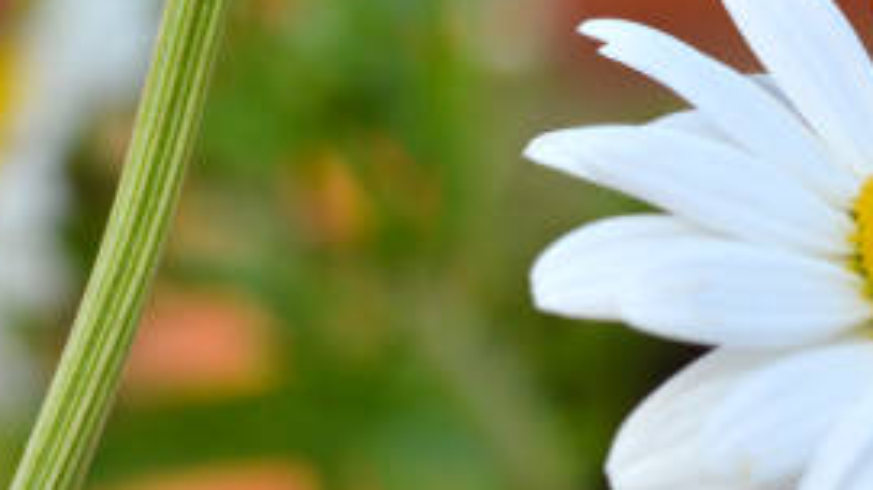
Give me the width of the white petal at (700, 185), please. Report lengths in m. roughly 0.008 meters
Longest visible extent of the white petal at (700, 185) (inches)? roughly 0.7 inches
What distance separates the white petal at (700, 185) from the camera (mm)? roughly 195 millimeters
